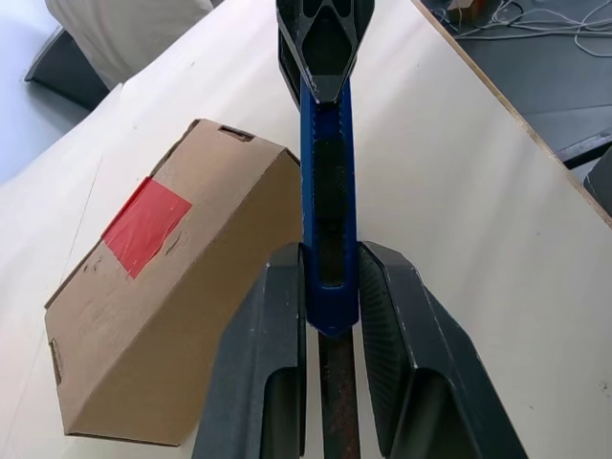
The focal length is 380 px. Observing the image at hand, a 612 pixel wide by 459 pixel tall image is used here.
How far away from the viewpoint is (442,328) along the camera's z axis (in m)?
0.065

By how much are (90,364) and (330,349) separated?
0.339 feet

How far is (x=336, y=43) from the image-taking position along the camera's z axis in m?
0.111

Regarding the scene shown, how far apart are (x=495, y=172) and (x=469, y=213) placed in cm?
3.1

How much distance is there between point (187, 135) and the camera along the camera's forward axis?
212 millimetres

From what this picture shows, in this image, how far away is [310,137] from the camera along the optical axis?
107 mm

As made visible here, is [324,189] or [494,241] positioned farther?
[494,241]

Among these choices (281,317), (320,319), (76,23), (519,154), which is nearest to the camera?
(281,317)

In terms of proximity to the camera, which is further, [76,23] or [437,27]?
[76,23]

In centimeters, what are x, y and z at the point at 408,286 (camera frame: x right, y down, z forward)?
(2.0, 1.1, 7.2)

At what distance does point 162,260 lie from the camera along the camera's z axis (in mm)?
156

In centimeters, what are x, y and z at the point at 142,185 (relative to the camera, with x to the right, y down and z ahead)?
(-9.1, -2.6, 21.1)

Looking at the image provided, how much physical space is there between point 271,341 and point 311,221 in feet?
0.142

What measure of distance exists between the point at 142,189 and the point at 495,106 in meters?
0.223

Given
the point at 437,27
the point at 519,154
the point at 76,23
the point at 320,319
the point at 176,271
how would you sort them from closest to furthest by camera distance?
the point at 320,319
the point at 176,271
the point at 519,154
the point at 437,27
the point at 76,23

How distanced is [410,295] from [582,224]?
15.0 centimetres

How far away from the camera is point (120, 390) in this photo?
0.459 ft

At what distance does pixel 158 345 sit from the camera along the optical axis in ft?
0.471

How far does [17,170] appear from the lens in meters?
0.813

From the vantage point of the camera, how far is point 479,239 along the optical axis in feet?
0.637

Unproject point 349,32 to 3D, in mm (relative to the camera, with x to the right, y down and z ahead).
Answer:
(13, -59, 111)

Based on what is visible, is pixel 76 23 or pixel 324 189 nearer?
pixel 324 189
